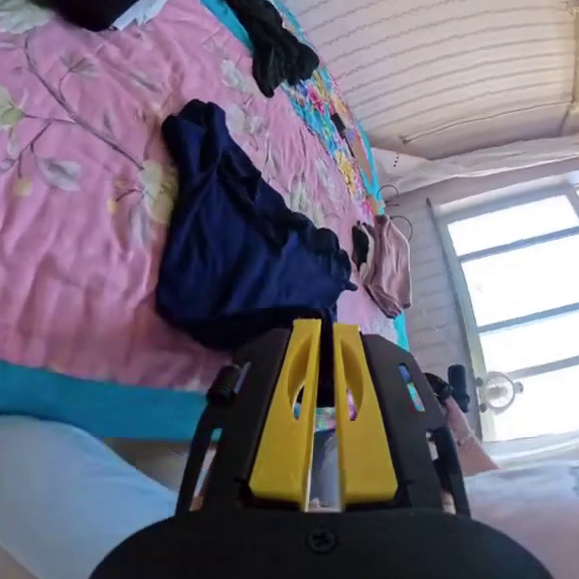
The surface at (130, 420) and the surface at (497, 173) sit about 2.856 m from each other.
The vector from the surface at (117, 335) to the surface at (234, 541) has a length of 0.274 m.
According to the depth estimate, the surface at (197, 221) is 0.364 m from the camera.
